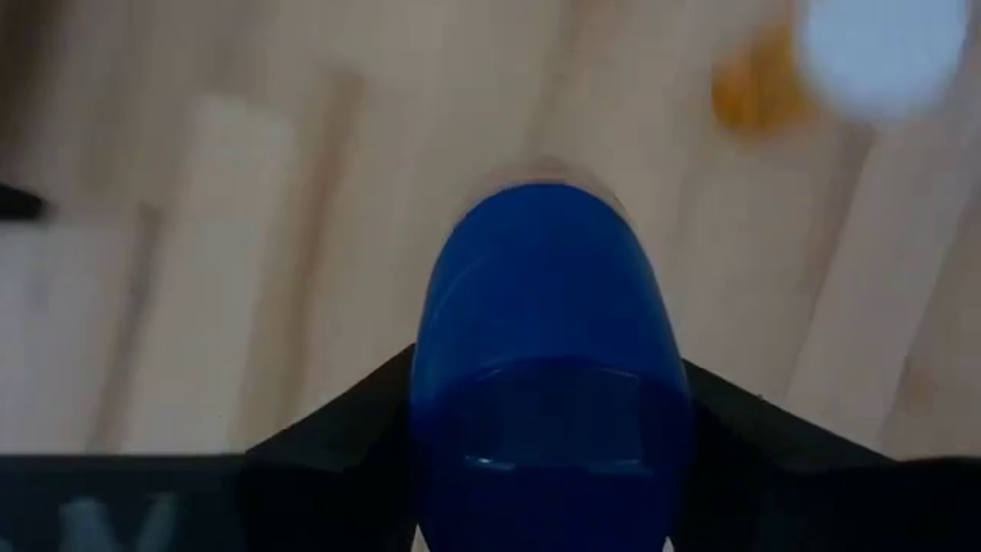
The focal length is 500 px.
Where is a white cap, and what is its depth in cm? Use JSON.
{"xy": [880, 46], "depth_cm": 14.0}
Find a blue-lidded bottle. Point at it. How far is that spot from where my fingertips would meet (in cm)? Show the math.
Where the fingertips would meet: pixel (539, 368), depth ≈ 11.0 cm
Blue-lidded bottle: pixel (554, 405), depth ≈ 6.7 cm
Ahead = object depth - fingertip depth = 6.7 - 11.0 = -4.3 cm
Right of the fingertips ≈ -0.2 cm
Down from the fingertips ≈ -0.2 cm
Distance = sqrt(ahead^2 + right^2 + down^2) = sqrt((-4.3)^2 + (-0.2)^2 + (-0.2)^2) = 4.3 cm
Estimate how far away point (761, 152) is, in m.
0.208
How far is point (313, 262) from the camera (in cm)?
21.1
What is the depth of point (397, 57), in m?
0.203
